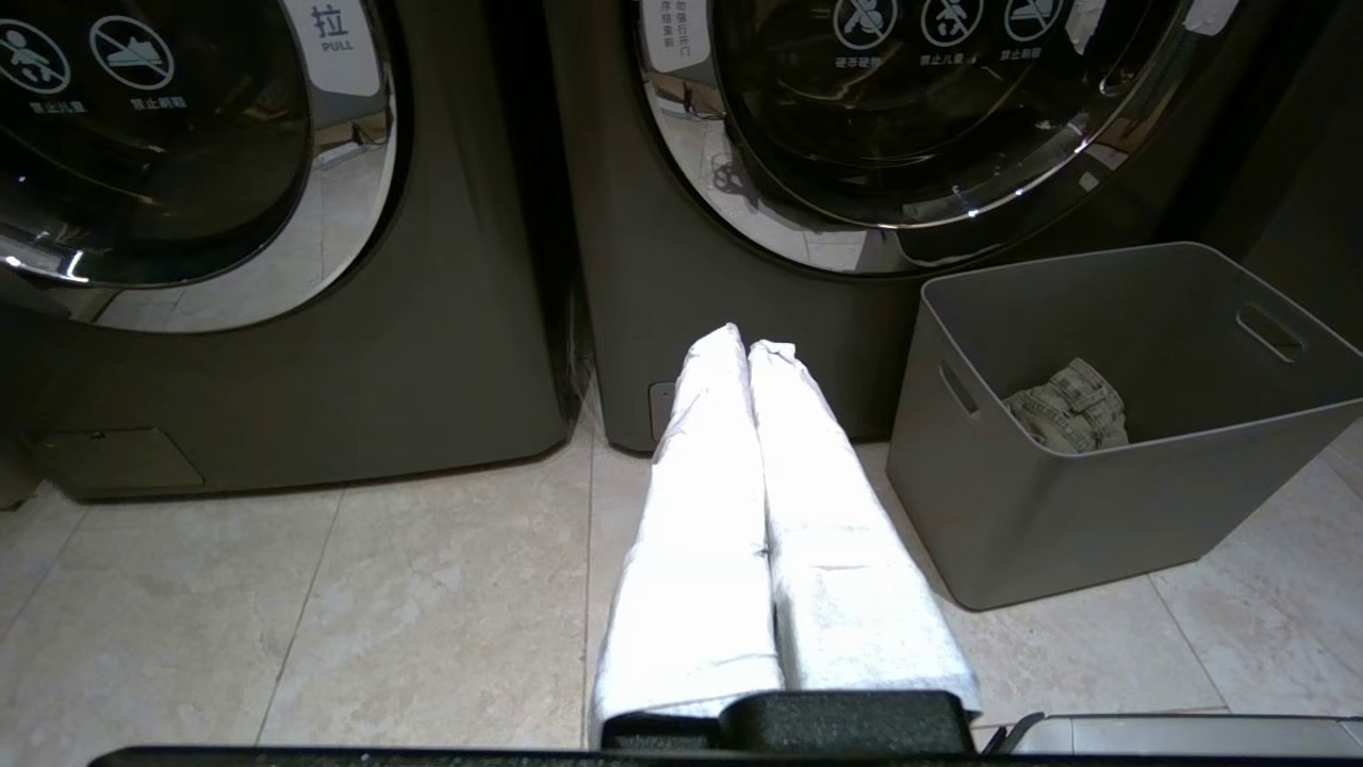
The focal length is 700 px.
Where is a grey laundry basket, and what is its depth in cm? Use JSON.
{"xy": [1044, 523], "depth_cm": 65.2}
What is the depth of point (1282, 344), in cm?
71.3
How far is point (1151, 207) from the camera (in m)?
0.759
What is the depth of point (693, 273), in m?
0.741
